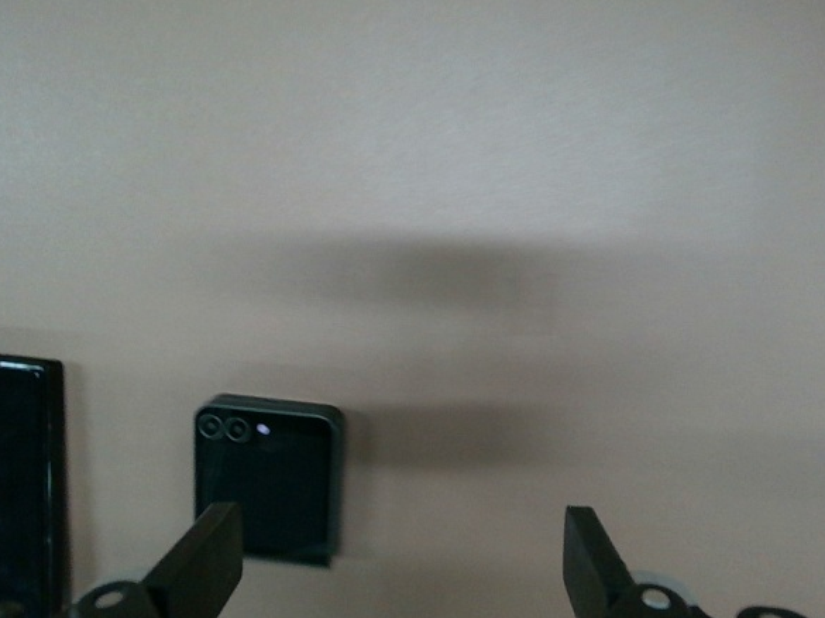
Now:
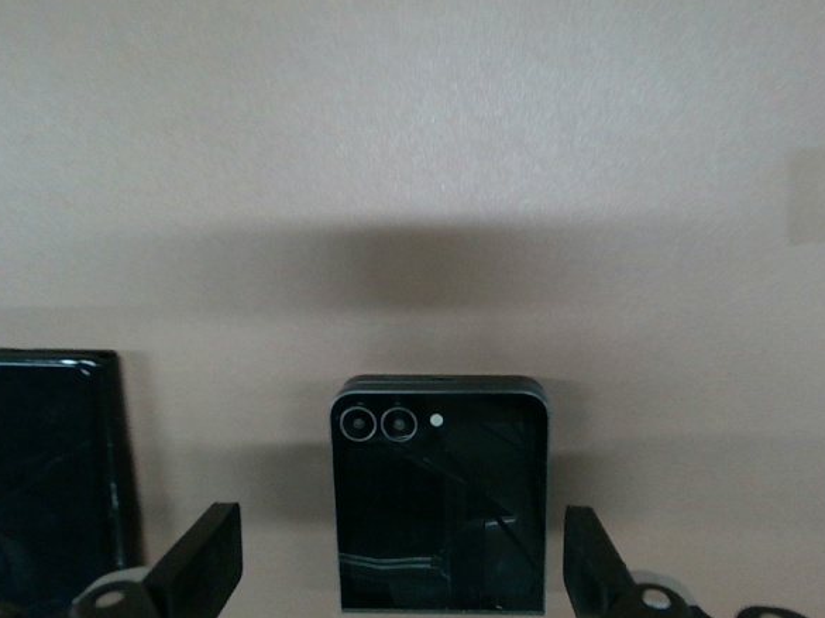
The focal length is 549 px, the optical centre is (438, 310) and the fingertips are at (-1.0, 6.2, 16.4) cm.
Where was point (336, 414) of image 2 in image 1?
[197, 417]
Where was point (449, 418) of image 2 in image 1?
[271, 428]
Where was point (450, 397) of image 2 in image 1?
[268, 414]
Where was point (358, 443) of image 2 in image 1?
[209, 439]
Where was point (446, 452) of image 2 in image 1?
[264, 450]
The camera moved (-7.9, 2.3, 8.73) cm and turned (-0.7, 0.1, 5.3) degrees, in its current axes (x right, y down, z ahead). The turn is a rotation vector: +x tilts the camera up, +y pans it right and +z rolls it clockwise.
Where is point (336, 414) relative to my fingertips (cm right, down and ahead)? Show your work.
In image 1: (197, 417)
Lens distortion: small
Without the rotation = (197, 417) rotated by (0.7, -0.1, -5.3) degrees = (207, 432)
Shift in x = 207 − 336 = -129 px
Pixels from centre = 207 − 438 = -231 px
Depth = (focal length × move right − pixels from centre × move ahead) ÷ shift = (549 × (-7.9) − (-231) × 8.73) ÷ (-129) = (-4337.1 − (-2016.63)) ÷ (-129) = -2320.47 ÷ (-129) = 18.0 cm
Right of the camera = (x − centre x) × depth ÷ focal length = (336 − 438) × 18.0 ÷ 549 = -3.3 cm
Down from the camera = (y − centre y) × depth ÷ focal length = (414 − 310) × 18.0 ÷ 549 = 3.4 cm
Offset = (right, down, depth) − fingertips = (-3.3, 3.4, 18.0) − (-1.0, 6.2, 16.4) = (-2.3, -2.8, 1.6) cm
Between the fingers? no
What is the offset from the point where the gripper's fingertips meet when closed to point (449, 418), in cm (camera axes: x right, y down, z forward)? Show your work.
In image 1: (271, 428)
Lens distortion: small
Without the rotation = (271, 428) rotated by (0.7, -0.1, -5.3) degrees = (282, 436)
Shift in x = 282 − 449 = -167 px
Pixels from centre = 282 − 438 = -156 px
Depth = (focal length × move right − pixels from centre × move ahead) ÷ shift = (549 × (-7.9) − (-156) × 8.73) ÷ (-167) = (-4337.1 − (-1361.88)) ÷ (-167) = -2975.22 ÷ (-167) = 17.8 cm
Right of the camera = (x − centre x) × depth ÷ focal length = (449 − 438) × 17.8 ÷ 549 = 0.4 cm
Down from the camera = (y − centre y) × depth ÷ focal length = (418 − 310) × 17.8 ÷ 549 = 3.5 cm
Offset = (right, down, depth) − fingertips = (0.4, 3.5, 17.8) − (-1.0, 6.2, 16.4) = (1.4, -2.7, 1.4) cm
Between the fingers? no
